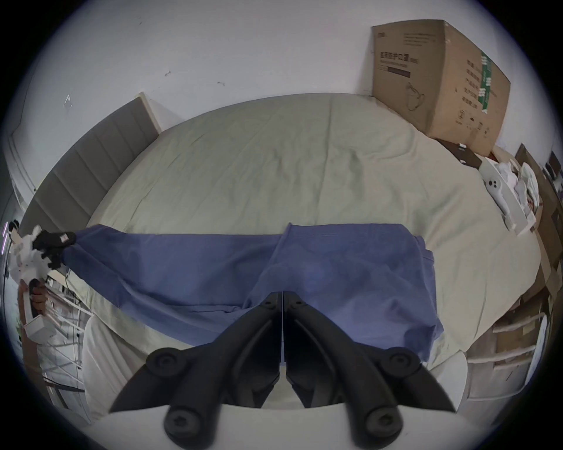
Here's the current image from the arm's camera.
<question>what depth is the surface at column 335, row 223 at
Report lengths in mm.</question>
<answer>The camera is 239 millimetres from the surface at column 335, row 223.</answer>
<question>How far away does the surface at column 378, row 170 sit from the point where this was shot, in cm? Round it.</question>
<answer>Approximately 30 centimetres.</answer>
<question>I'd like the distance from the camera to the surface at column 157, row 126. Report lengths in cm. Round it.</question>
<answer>Depth: 88 centimetres.</answer>
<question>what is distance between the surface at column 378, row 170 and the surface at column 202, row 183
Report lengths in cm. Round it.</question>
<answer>It's about 39 centimetres.</answer>
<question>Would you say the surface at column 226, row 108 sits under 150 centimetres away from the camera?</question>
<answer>Yes.</answer>
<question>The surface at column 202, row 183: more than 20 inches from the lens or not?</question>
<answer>No.</answer>
